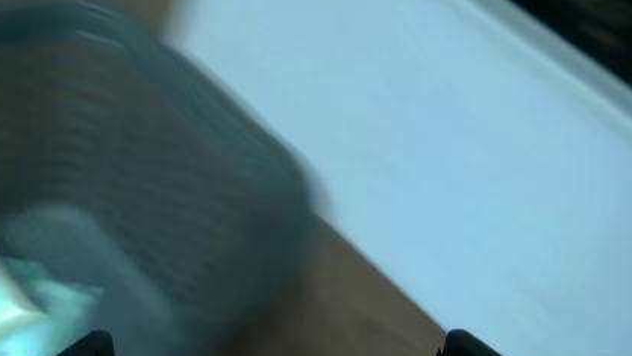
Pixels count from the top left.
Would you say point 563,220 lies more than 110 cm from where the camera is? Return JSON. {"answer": false}
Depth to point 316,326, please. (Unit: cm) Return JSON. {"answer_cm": 62.1}
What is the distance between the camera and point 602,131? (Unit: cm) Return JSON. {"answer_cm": 51.1}
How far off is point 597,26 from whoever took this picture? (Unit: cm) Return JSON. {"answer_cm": 54.4}
